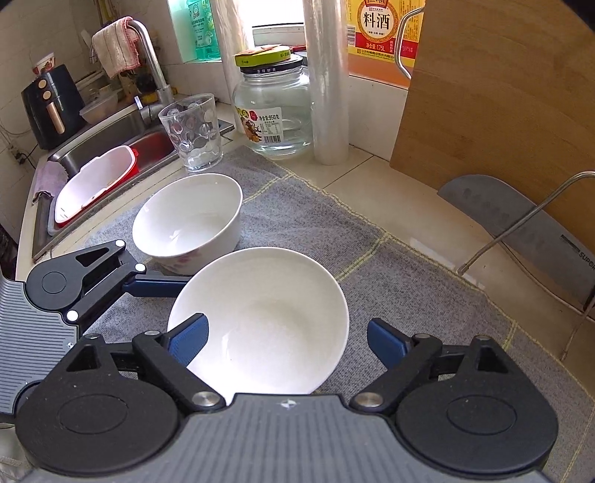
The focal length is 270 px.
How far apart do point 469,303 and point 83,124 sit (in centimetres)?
117.4

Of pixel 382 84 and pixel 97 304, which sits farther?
pixel 382 84

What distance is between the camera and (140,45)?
406 mm

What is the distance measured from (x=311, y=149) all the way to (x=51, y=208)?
0.54m

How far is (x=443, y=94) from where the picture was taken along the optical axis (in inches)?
6.92

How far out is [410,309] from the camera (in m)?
0.20

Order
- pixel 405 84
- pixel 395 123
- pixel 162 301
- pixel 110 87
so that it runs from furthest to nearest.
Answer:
pixel 110 87, pixel 395 123, pixel 405 84, pixel 162 301

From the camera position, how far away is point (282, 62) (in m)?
0.28

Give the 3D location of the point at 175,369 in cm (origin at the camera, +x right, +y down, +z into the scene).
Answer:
(-3.0, 3.1, 6.6)

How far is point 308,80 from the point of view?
12.07 inches

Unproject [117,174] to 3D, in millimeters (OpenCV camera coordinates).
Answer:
(-364, -167, 502)

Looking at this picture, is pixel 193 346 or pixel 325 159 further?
pixel 325 159

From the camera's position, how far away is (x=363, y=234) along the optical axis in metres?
0.26

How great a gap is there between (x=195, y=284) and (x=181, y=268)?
0.07 metres

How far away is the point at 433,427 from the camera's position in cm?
4.3

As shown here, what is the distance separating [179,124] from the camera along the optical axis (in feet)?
1.02

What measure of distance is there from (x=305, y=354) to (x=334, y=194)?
0.20 meters

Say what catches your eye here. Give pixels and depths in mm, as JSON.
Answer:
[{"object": "sink", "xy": [111, 134], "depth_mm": 751}, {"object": "tumbler", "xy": [191, 134], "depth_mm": 328}]
